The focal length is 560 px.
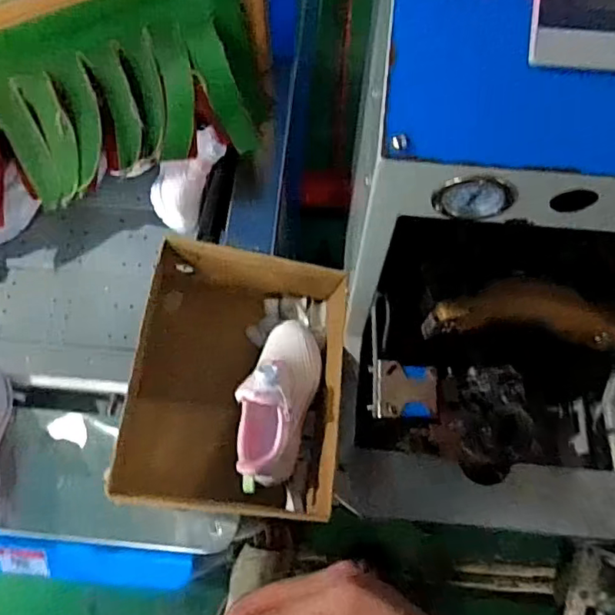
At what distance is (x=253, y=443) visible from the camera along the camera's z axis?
709 mm

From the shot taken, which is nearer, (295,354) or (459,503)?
(295,354)

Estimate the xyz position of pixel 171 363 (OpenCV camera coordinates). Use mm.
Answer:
(-183, 74, 753)

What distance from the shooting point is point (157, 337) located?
739 millimetres

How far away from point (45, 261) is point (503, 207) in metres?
0.775

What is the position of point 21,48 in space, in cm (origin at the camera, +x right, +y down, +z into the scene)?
(-39.2, -35.5, 75.0)

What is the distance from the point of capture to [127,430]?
70.5cm

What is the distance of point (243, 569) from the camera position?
4.214ft

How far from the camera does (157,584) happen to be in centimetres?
76.0

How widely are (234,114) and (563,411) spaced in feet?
2.313

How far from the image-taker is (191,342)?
2.528 feet

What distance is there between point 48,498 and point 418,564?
886mm

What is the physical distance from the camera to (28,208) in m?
0.901

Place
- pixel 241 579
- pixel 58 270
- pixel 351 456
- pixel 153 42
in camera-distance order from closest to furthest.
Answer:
pixel 351 456
pixel 153 42
pixel 58 270
pixel 241 579

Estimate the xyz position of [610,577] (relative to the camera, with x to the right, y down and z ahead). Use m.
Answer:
(0.532, 0.475, 0.999)

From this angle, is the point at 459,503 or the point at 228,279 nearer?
the point at 228,279

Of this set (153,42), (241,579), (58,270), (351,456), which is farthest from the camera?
(241,579)

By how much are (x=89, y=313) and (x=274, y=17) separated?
1.823ft

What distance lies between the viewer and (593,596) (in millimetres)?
1115

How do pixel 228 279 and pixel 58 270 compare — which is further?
pixel 58 270

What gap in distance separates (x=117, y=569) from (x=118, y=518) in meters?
0.073

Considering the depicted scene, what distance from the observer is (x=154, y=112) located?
2.828 feet

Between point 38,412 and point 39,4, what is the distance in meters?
0.556
